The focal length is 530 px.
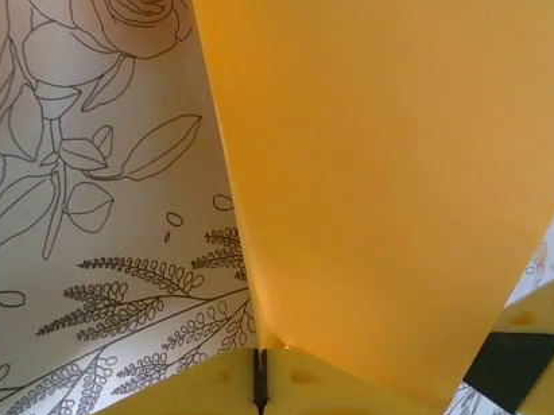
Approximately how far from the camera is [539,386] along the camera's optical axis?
0.14m

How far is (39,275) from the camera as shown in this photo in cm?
9.1

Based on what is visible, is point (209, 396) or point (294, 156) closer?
point (209, 396)

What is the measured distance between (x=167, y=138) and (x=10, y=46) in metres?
0.03

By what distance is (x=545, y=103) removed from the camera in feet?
0.31

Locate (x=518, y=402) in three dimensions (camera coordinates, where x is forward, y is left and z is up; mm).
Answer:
(140, -62, -50)

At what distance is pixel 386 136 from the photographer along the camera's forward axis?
0.10 meters

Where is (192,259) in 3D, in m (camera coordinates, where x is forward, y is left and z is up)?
(0.114, 0.019, -0.011)

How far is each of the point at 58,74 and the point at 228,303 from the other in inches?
2.51

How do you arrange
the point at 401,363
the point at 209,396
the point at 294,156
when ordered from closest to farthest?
the point at 209,396
the point at 294,156
the point at 401,363

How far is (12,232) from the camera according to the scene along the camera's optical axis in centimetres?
8.7

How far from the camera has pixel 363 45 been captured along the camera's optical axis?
91mm

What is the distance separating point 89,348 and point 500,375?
0.330 ft

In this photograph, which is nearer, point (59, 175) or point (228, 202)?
point (59, 175)

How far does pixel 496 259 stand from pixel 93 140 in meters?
0.08

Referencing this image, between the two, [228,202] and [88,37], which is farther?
[228,202]

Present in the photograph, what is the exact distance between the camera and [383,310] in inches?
4.66

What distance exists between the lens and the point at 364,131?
0.321ft

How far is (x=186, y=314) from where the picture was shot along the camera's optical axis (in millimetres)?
116

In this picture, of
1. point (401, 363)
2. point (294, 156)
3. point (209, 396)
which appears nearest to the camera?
point (209, 396)

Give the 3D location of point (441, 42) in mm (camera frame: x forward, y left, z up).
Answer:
(90, -28, 28)

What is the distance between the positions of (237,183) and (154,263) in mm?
24
